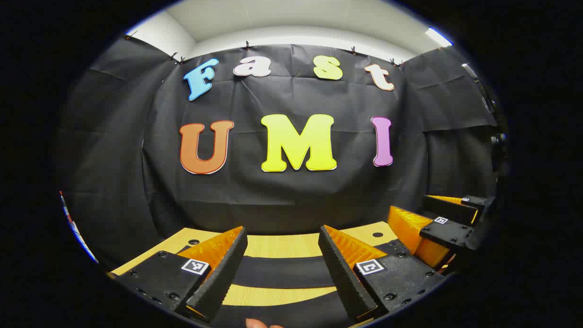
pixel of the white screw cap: not visible
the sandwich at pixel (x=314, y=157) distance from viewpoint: not visible
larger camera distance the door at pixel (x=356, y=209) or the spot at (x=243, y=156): no door in view
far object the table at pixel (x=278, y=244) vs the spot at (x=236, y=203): the spot at (x=236, y=203)
